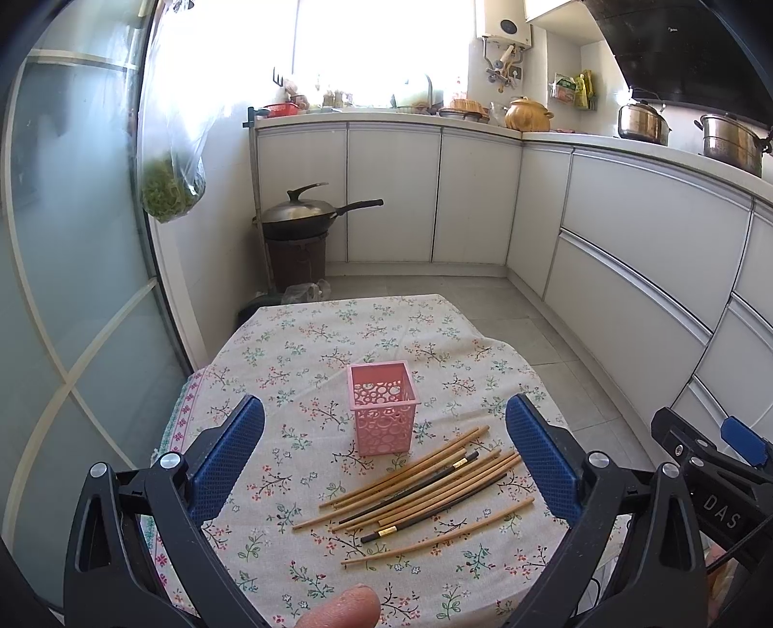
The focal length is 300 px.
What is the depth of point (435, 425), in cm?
40.6
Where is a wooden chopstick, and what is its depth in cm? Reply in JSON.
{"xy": [471, 435], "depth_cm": 38.4}
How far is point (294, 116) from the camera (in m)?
1.011
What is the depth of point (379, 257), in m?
1.410
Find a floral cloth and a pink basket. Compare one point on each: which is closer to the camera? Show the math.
Floral cloth: pixel (291, 354), depth ~ 52.8 cm
Pink basket: pixel (395, 404), depth ~ 31.5 cm
Comparison: 31.5 < 52.8
Answer: pink basket
